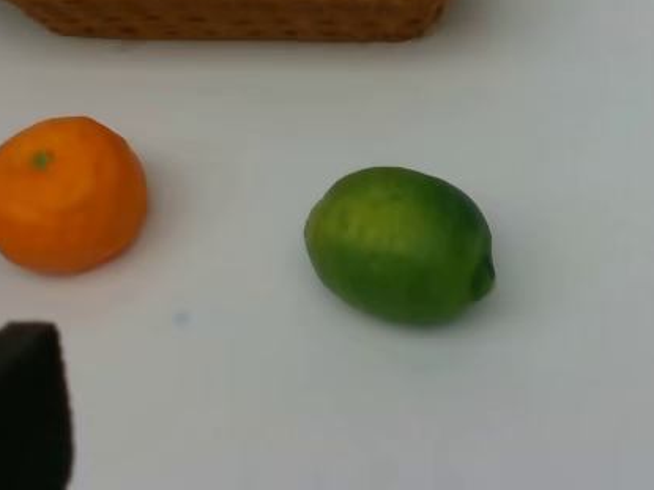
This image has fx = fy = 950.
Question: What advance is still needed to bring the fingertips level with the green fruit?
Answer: 23.8 centimeters

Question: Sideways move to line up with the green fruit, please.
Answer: left 0.2 centimeters

